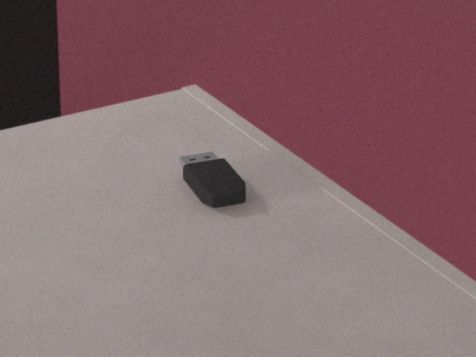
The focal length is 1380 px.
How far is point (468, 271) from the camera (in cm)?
262.0
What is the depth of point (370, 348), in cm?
44.4
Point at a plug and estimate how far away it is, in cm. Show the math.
Pixel: (213, 180)
Endpoints: (187, 184), (238, 175)
Span in pixels = √((238 - 187)² + (184 - 175)²) = 52 px
True span ≈ 2.0 cm
Depth = focal length · true span / span in pixels = 1380 · 2.0 / 52 = 53.1 cm
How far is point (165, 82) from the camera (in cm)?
336.4
